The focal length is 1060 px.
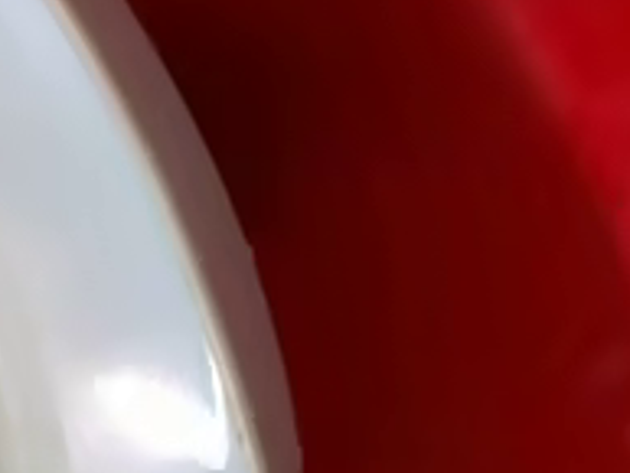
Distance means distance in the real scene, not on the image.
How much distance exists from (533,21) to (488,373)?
0.127 feet

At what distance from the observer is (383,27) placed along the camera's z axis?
107mm

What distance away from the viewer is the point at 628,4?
9.7 cm

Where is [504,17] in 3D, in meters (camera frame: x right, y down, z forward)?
(0.018, -0.021, 0.102)

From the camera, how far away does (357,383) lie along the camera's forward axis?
0.123m

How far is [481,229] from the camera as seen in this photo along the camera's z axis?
0.111 m

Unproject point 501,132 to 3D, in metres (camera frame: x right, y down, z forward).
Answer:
(0.019, -0.011, 0.106)

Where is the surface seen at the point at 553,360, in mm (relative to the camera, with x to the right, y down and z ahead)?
(25, 13, 113)

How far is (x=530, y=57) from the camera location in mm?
102

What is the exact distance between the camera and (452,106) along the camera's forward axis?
107 mm

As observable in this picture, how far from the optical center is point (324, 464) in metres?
0.129

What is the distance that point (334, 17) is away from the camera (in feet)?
0.355

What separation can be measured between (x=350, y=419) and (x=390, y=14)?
0.157ft

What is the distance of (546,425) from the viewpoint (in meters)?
0.116
